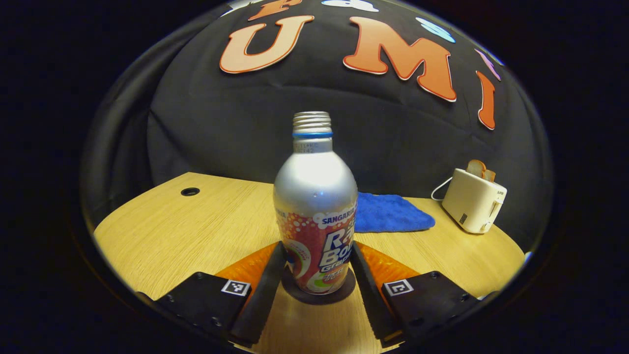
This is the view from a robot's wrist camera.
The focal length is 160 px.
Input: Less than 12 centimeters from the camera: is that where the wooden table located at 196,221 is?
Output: no
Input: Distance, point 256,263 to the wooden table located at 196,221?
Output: I get 21.7 centimeters.
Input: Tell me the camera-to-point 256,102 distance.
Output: About 32.9 centimeters.
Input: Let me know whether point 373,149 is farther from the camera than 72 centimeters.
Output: no
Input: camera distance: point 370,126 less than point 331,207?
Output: no
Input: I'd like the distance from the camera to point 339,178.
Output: Looks like 9.4 centimeters.
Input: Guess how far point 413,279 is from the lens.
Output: The depth is 6.3 centimeters.
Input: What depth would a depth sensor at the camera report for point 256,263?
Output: Depth: 9.7 centimeters.
